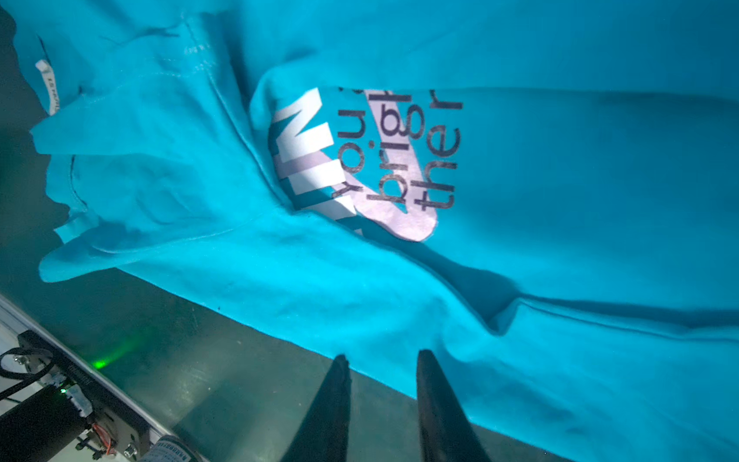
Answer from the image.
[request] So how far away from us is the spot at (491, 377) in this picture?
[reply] ~145 millimetres
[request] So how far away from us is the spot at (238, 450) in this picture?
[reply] ~273 millimetres
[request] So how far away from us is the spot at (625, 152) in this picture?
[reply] ~93 millimetres
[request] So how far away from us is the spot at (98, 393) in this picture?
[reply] ~339 millimetres
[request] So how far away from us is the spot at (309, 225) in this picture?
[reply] ~137 millimetres
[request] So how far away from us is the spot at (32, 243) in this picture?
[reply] ~288 millimetres
